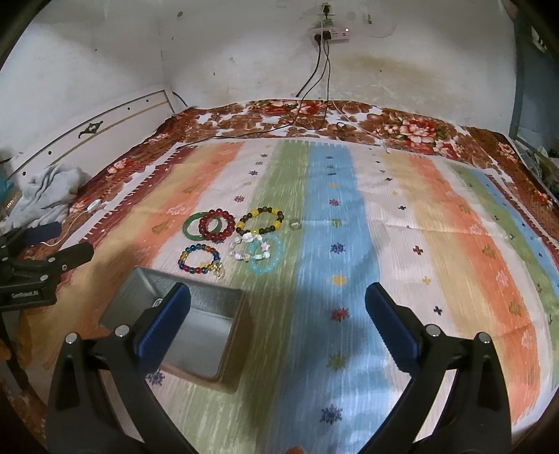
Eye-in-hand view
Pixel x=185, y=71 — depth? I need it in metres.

0.943 m.

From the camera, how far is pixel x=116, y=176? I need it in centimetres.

57.9 cm.

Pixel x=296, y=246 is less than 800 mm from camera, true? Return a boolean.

True

